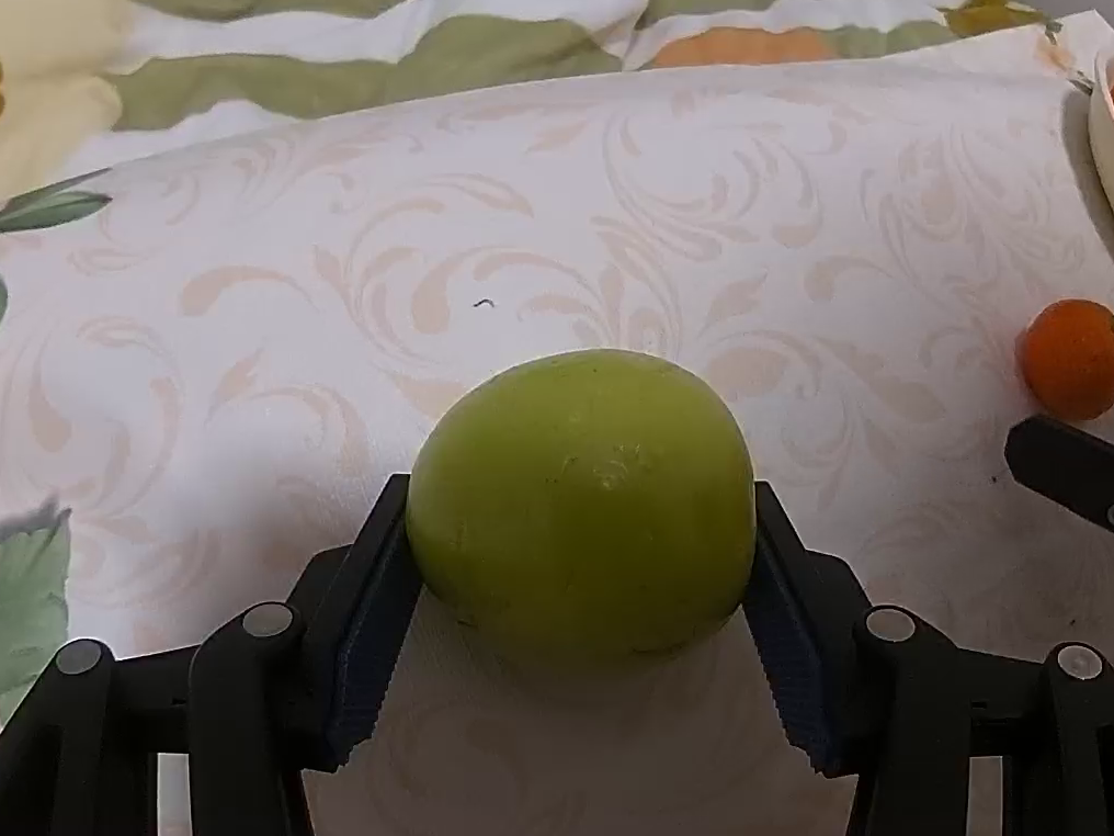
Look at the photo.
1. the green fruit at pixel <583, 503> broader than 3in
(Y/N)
N
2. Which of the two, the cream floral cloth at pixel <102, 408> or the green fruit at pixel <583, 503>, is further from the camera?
the cream floral cloth
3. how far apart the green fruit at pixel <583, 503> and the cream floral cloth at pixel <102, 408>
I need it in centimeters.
10.9cm
